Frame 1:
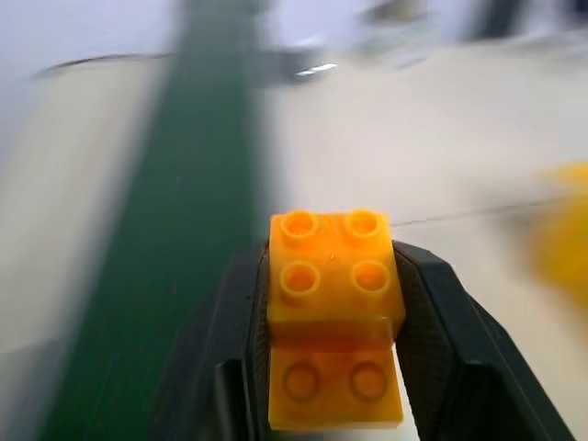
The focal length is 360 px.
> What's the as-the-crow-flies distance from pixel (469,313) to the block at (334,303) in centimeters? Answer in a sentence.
Between pixel (469,313) and the block at (334,303), the distance is 2.7cm.
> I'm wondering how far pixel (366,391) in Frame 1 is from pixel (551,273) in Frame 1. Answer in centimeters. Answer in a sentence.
A straight line from pixel (551,273) in Frame 1 to pixel (366,391) in Frame 1 would be 21.1cm long.
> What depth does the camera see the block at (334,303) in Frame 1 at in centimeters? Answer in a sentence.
The z-distance from the camera to the block at (334,303) in Frame 1 is 7.9cm.
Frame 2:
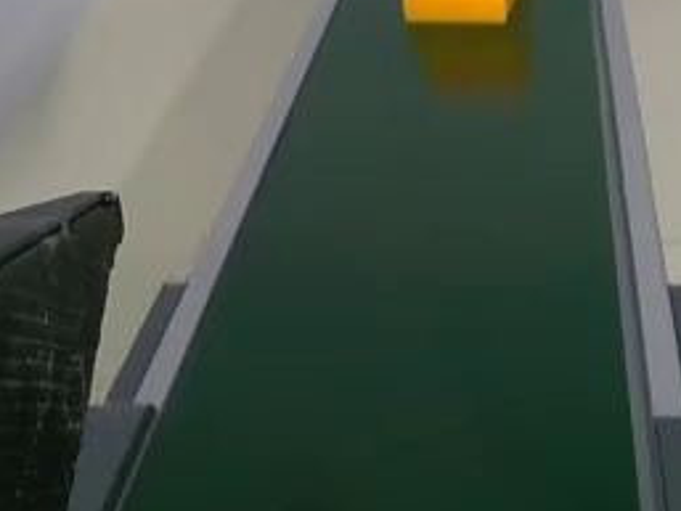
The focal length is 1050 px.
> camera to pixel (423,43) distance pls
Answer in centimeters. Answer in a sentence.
The camera sees pixel (423,43) at a depth of 27.3cm.
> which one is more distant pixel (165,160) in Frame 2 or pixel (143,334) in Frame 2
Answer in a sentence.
Measured from the camera, the farther of pixel (165,160) in Frame 2 and pixel (143,334) in Frame 2 is pixel (165,160) in Frame 2.
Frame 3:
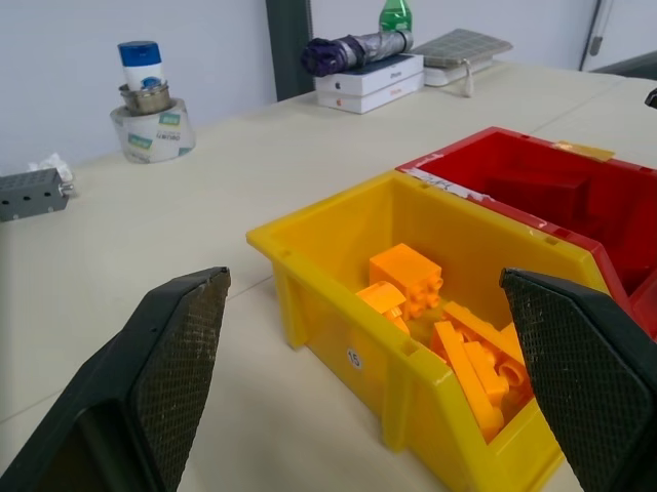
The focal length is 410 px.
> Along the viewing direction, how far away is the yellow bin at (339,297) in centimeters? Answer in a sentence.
The estimated depth of the yellow bin at (339,297) from the camera is 18.4cm.
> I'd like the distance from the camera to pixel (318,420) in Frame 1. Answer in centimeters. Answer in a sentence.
Measured from the camera, pixel (318,420) in Frame 1 is 7.9cm away.
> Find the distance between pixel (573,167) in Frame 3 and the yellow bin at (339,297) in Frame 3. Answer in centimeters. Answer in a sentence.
The yellow bin at (339,297) in Frame 3 lies at a distance from pixel (573,167) in Frame 3 of about 22.4cm.
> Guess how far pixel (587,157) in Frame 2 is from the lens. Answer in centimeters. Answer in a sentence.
The camera is separated from pixel (587,157) in Frame 2 by 22.1cm.
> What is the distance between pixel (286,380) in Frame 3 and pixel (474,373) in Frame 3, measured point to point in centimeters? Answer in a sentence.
Going straight from pixel (286,380) in Frame 3 to pixel (474,373) in Frame 3 covers 10.5cm.
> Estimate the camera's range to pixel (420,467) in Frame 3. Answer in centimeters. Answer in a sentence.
In camera coordinates, pixel (420,467) in Frame 3 has a depth of 19.0cm.
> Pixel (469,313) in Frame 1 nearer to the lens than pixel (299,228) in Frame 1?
yep
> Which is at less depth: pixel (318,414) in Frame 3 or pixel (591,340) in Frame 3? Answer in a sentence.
Between pixel (318,414) in Frame 3 and pixel (591,340) in Frame 3, the one more in the foreground is pixel (591,340) in Frame 3.
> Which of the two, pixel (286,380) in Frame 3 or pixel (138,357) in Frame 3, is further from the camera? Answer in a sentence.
Between pixel (138,357) in Frame 3 and pixel (286,380) in Frame 3, the one that lies farther from the camera is pixel (286,380) in Frame 3.
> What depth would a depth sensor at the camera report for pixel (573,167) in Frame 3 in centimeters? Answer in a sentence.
The image puts pixel (573,167) in Frame 3 at a depth of 29.7cm.
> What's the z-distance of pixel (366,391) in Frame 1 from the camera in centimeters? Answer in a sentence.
The distance between the lens and pixel (366,391) in Frame 1 is 8.0cm.
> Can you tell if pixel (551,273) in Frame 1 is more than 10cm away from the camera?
yep
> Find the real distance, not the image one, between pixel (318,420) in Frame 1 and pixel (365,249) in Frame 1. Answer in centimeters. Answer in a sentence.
The Euclidean distance from pixel (318,420) in Frame 1 to pixel (365,249) in Frame 1 measures 4.0cm.
